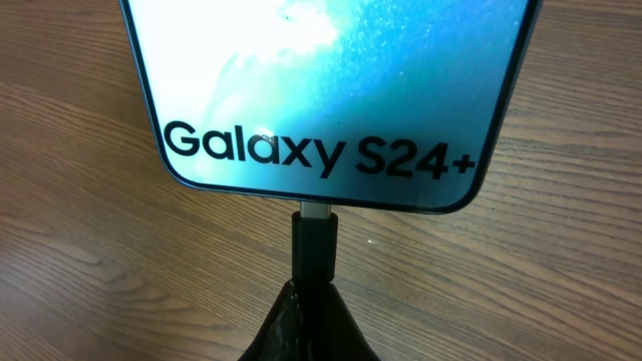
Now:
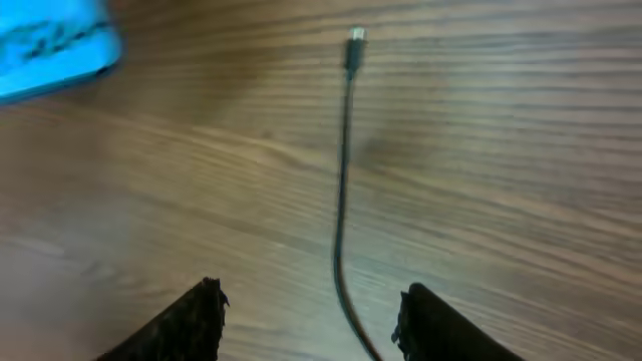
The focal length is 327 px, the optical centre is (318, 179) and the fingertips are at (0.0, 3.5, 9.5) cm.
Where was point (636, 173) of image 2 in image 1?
[594, 248]
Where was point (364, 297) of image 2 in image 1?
[378, 332]
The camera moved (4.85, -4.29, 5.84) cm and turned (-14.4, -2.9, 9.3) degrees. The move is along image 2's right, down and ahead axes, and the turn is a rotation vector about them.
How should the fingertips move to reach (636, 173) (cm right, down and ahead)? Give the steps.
Same point in image 1: (594, 248)
Lens distortion: small
Corrected for the turn = (594, 248) rotated by (14.4, 2.9, -9.3) degrees = (624, 118)
Parallax in y = 118 - 173 = -55 px
Pixels from centre = 118 - 179 = -61 px
Depth = (focal length * move down - pixels from centre * move ahead) / parallax = (327 * (-4.29) - (-61) * 5.84) / (-55) = (-1402.83 - (-356.24)) / (-55) = -1046.59 / (-55) = 19.0 cm
Right of the camera: about 18.7 cm
Down from the camera: about -0.3 cm
From the fingertips = (right, down, depth) - fingertips = (18.7, -0.3, 19.0) - (0.0, 3.5, 9.5) = (18.7, -3.8, 9.5) cm
Is that point where the fingertips would close? no
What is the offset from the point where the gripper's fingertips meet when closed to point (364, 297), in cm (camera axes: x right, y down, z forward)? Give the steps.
Same point in image 1: (378, 332)
Lens distortion: small
Corrected for the turn = (378, 332) rotated by (14.4, 2.9, -9.3) degrees = (406, 230)
Parallax in y = 230 - 297 = -67 px
Pixels from centre = 230 - 179 = 51 px
Depth = (focal length * move down - pixels from centre * move ahead) / parallax = (327 * (-4.29) - 51 * 5.84) / (-67) = (-1402.83 - 297.84) / (-67) = -1700.67 / (-67) = 25.4 cm
Right of the camera = (x - centre x) * depth / focal length = (364 - 318) * 25.4 / 327 = 3.6 cm
Down from the camera = (y - centre y) * depth / focal length = (297 - 179) * 25.4 / 327 = 9.2 cm
From the fingertips = (right, down, depth) - fingertips = (3.6, 9.2, 25.4) - (0.0, 3.5, 9.5) = (3.6, 5.7, 15.9) cm
Is that point where the fingertips would close? no
